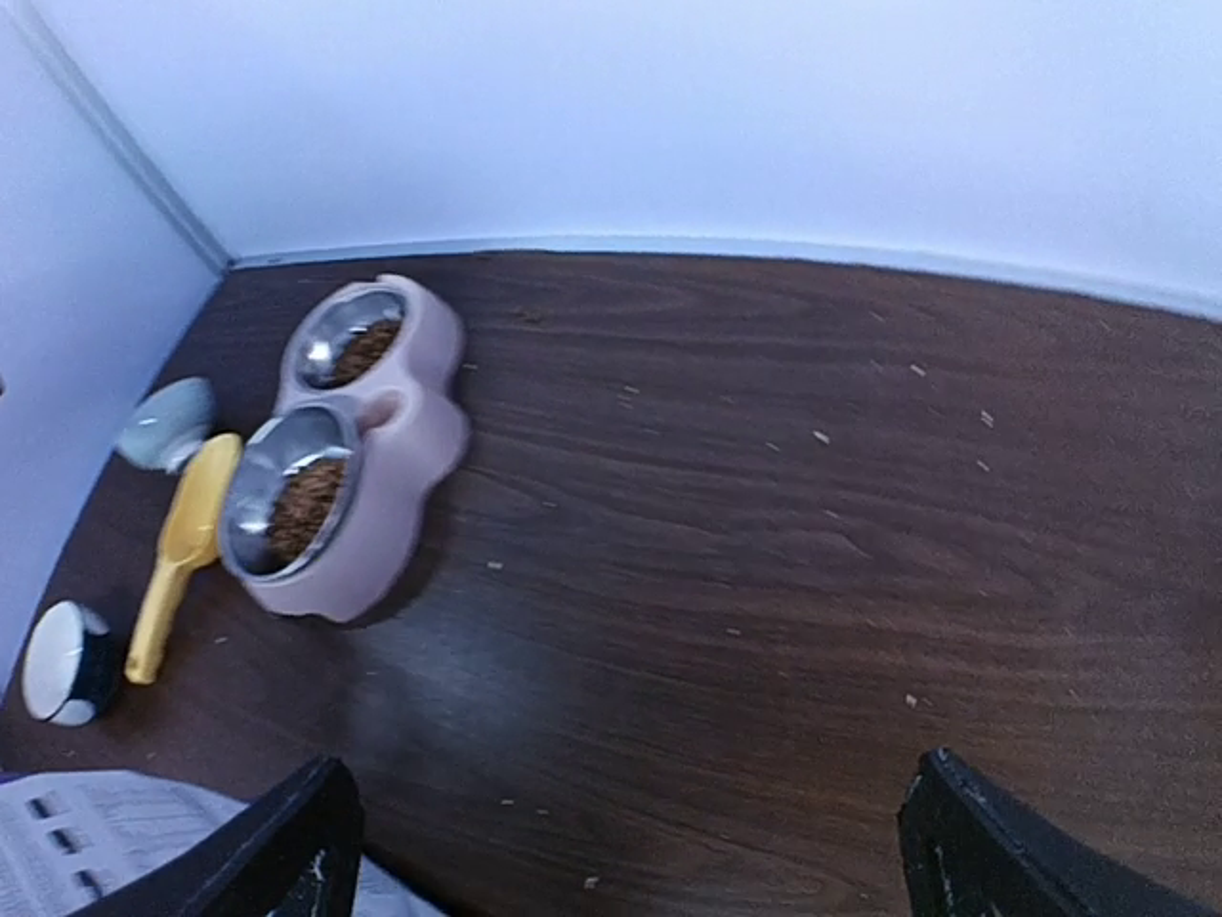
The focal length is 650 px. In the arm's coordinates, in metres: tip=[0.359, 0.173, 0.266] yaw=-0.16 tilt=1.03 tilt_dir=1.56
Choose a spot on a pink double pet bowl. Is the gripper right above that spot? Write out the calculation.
Pink double pet bowl: pixel (396, 430)
Going straight down, the gripper lands at: (750, 826)
Error right in the picture ≈ -0.210 m
Error up in the picture ≈ 0.251 m
Picture right, in the arm's axes = (cos(yaw), sin(yaw)) = (cos(-0.16), sin(-0.16)) = (0.987, -0.159)
Picture up, in the arm's axes = (-sin(yaw), cos(yaw)) = (0.159, 0.987)
Move = error right · picture right + error up · picture up = -0.210 · (0.987, -0.159) + 0.251 · (0.159, 0.987) = (-0.167, 0.281) m
Target = tip + move = (0.359, 0.173) + (-0.167, 0.281) = (0.192, 0.454) m
Distance to move = √((-0.167)² + 0.281²) = 0.327 m
Lined up (within 0.02 m)? 0.327 ≥ 0.02, so no
